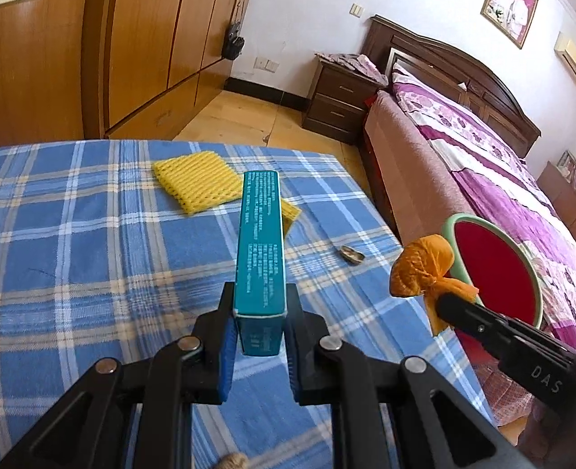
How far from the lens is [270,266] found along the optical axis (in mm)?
100

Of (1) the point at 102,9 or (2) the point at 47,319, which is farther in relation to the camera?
(1) the point at 102,9

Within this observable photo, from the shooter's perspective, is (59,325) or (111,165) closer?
(59,325)

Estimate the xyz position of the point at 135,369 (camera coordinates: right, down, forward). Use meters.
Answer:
(-0.043, 0.040, 0.064)

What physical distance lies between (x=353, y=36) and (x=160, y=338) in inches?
86.70

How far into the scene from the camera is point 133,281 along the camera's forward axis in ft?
0.603

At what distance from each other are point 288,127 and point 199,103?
63.6 centimetres

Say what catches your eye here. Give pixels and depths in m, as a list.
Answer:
- teal box (259, 255): 0.102 m

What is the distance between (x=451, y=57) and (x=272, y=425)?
8.107 feet

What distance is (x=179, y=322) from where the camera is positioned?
6.97 inches

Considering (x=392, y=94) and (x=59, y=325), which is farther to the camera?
(x=392, y=94)

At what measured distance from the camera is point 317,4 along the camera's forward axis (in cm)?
148.3

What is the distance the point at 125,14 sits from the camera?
1.436 ft

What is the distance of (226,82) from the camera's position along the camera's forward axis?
192.3 cm

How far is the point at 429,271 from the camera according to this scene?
170mm

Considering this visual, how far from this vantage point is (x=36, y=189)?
0.194 m

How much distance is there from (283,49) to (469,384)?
218.9cm

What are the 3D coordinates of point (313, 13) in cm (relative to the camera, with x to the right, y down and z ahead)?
(22.6, -158.8, 153.2)
